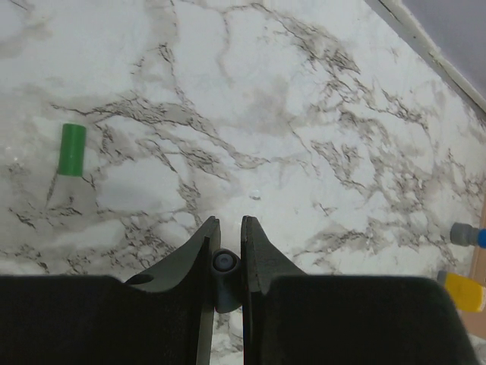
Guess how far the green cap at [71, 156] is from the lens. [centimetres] 17.2 centimetres
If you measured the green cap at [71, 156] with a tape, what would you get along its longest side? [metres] 0.030 metres
